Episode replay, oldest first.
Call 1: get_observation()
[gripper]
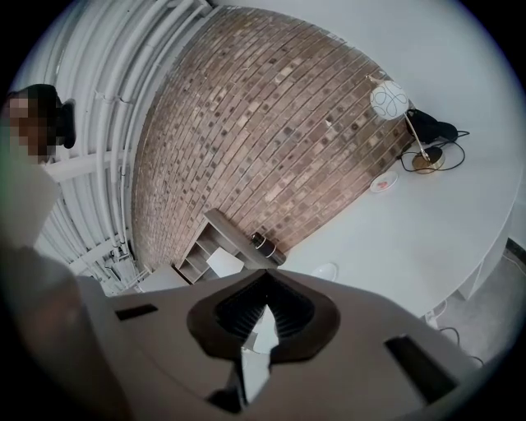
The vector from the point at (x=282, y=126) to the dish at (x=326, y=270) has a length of 0.680 m.
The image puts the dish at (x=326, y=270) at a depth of 0.402 m.
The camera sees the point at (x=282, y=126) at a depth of 0.569 m.
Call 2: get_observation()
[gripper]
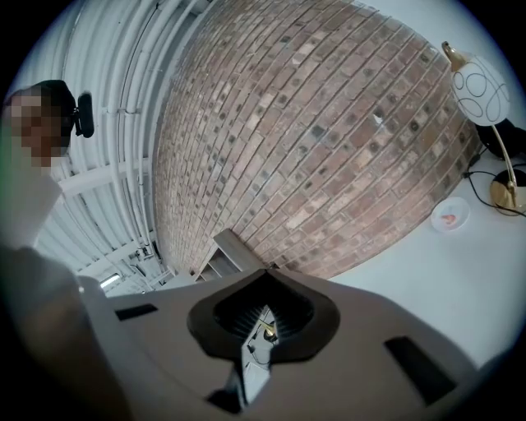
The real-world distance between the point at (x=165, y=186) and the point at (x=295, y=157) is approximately 1.238 m.
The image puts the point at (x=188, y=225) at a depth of 1.003 m.
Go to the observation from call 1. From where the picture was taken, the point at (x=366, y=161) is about 0.512 m away.
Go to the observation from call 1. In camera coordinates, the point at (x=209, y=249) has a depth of 0.848 m.
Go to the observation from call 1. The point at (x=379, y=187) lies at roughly 0.463 m from the camera.
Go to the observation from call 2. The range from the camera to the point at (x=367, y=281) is 0.341 m.
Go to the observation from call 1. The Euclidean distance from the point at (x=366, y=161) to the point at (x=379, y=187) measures 0.148 m.
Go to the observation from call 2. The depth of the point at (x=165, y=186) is 1.012 m.
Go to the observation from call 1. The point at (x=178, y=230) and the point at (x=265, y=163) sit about 1.057 m from each other.
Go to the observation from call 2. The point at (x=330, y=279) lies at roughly 0.525 m from the camera.
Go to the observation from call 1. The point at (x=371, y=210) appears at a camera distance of 0.437 m.
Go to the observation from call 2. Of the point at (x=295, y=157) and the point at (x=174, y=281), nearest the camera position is the point at (x=295, y=157).
